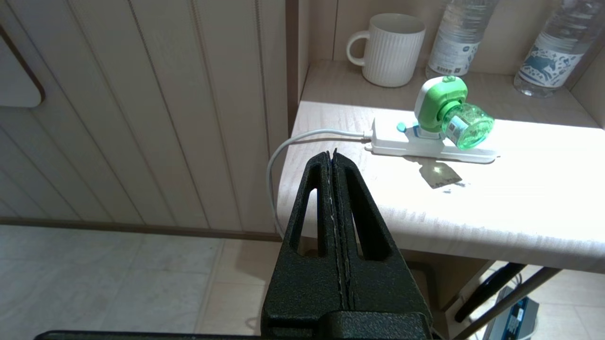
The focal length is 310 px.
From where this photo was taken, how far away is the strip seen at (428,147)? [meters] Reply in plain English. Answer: The strip seen at (428,147) sits 0.410 m from the camera.
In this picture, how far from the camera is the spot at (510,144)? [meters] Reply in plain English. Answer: Looking through the camera, the spot at (510,144) is about 0.458 m away.
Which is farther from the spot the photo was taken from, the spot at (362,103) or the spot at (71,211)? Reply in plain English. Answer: Comparing how far the spot at (362,103) and the spot at (71,211) are from the camera, the farther is the spot at (71,211).
